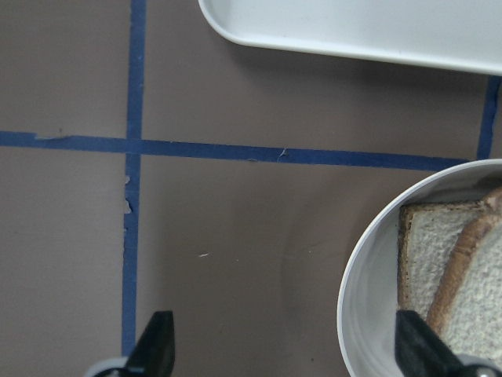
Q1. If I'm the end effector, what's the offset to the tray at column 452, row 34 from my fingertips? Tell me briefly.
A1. Move the gripper 9.7 cm right, 13.8 cm up and 5.3 cm forward.

